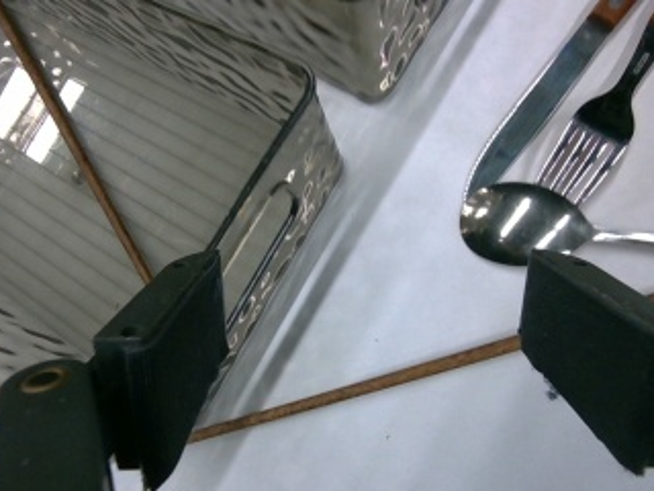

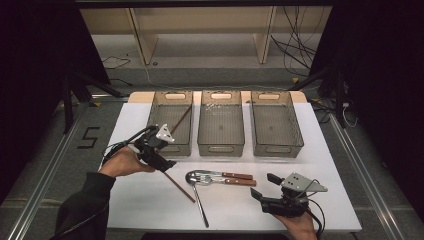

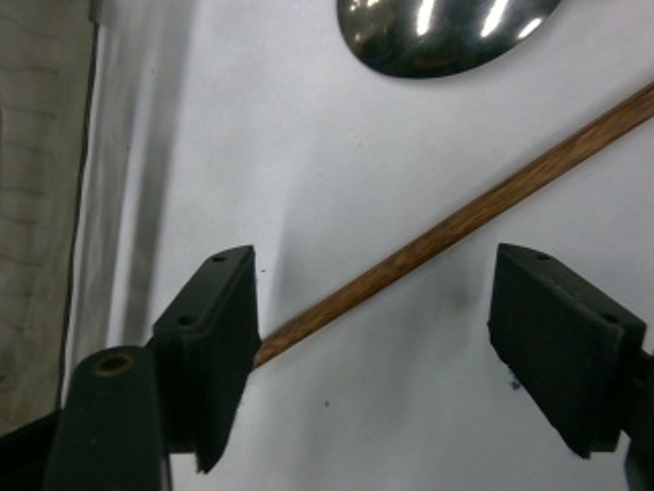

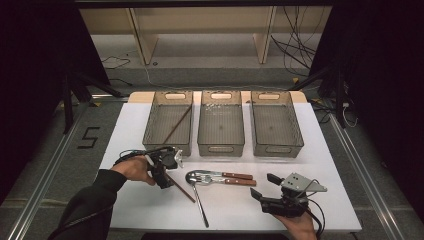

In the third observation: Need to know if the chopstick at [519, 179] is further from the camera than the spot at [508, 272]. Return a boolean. true
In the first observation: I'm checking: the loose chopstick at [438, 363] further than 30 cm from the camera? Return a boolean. false
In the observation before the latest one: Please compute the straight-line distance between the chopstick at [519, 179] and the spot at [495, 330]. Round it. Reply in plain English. The distance is about 4 cm.
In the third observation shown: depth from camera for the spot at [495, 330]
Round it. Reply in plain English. It's roughly 9 cm from the lens.
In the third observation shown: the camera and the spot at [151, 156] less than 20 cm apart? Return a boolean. true
